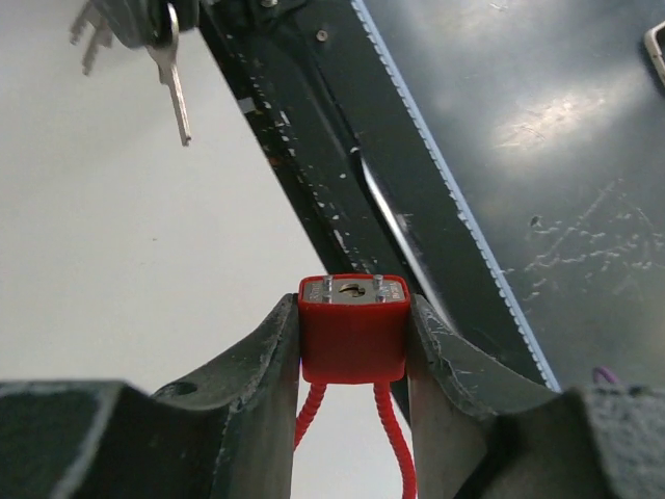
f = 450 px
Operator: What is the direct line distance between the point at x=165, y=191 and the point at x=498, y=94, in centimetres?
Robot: 33.2 centimetres
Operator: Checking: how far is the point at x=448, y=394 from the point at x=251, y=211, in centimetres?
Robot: 34.9 centimetres
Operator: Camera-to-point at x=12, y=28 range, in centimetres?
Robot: 37.6 centimetres
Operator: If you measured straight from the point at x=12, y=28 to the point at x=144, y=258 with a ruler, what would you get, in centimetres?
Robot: 21.0 centimetres
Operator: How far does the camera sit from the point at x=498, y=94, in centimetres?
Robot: 44.1 centimetres
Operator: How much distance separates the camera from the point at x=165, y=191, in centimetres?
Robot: 39.2 centimetres
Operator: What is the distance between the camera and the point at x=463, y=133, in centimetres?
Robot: 43.4 centimetres
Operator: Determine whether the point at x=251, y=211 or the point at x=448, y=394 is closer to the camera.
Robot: the point at x=448, y=394
